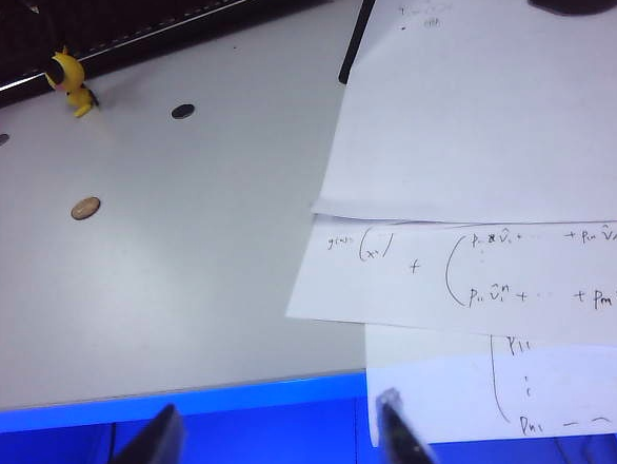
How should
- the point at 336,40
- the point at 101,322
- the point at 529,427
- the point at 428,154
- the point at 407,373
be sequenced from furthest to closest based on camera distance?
the point at 336,40
the point at 428,154
the point at 101,322
the point at 407,373
the point at 529,427

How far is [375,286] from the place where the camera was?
23.6 centimetres

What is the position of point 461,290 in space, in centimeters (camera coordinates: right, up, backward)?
(7.2, -2.7, -22.2)

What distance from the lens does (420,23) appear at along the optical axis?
1.276ft

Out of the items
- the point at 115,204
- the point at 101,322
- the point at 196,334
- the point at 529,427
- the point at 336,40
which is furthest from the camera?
the point at 336,40

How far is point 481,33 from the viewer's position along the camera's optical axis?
35.8 cm

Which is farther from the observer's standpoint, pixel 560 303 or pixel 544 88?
pixel 544 88

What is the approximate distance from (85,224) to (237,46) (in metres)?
0.218

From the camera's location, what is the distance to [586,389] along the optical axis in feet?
0.598

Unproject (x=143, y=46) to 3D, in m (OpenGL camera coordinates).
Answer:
(-0.156, 0.175, -0.457)

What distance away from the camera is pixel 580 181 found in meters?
0.246

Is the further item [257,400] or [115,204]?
[115,204]

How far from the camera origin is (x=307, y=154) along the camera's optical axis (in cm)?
31.5

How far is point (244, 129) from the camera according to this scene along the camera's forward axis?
1.149 feet

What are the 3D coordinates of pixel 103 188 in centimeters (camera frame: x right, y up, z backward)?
(-14.4, 3.1, -34.4)

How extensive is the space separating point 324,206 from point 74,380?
157 mm

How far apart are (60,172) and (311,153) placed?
198 millimetres

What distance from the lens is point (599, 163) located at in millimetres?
251

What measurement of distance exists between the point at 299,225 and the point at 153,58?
0.290 meters

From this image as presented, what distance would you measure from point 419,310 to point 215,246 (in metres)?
0.124

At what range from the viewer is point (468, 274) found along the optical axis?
0.227 m

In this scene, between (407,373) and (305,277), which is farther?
(305,277)

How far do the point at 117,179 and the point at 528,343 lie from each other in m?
0.284
